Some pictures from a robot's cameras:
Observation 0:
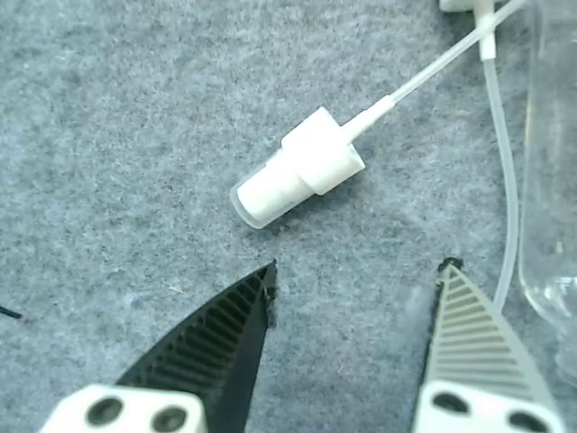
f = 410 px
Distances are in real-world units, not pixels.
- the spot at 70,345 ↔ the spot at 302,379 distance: 9 centimetres
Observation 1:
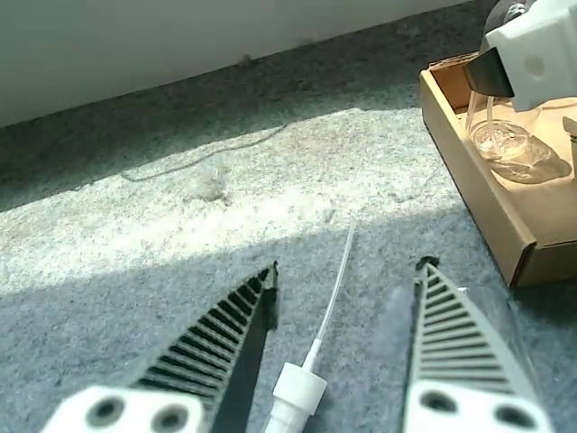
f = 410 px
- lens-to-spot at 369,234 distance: 25 centimetres
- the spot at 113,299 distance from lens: 27 centimetres
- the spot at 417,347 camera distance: 9 centimetres
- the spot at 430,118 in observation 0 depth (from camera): 13 centimetres
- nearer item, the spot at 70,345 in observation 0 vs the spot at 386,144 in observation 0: The spot at 386,144 in observation 0
